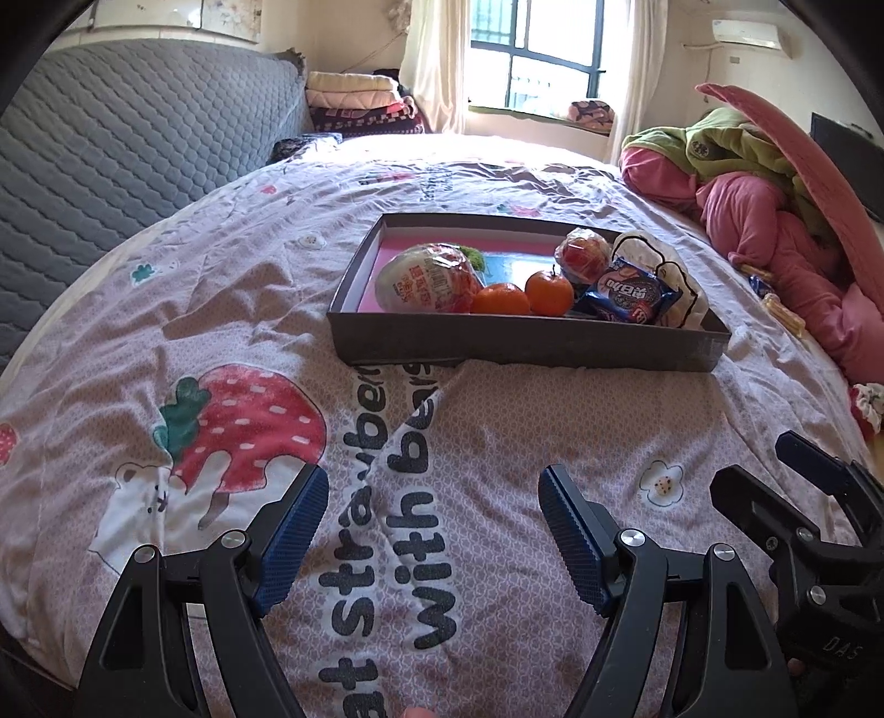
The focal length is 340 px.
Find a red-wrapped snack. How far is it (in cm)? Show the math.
Pixel: (431, 278)
Endpoints: (377, 277), (478, 278)
Size in pixels = √((478 - 377)² + (278 - 277)²) = 101 px
Physical size ≈ 6.7 cm
Depth = focal length × physical size / size in pixels = 340 × 6.7 / 101 = 22.6 cm
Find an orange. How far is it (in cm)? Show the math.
Pixel: (504, 297)
Endpoints: (473, 298), (527, 298)
Size in pixels = 527 - 473 = 54 px
Physical size ≈ 3.6 cm
Depth = focal length × physical size / size in pixels = 340 × 3.6 / 54 = 22.7 cm
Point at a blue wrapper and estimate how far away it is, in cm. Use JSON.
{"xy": [627, 295], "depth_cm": 21.6}
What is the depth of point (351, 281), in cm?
24.2
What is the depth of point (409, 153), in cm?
77.4
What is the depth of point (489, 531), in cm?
13.7
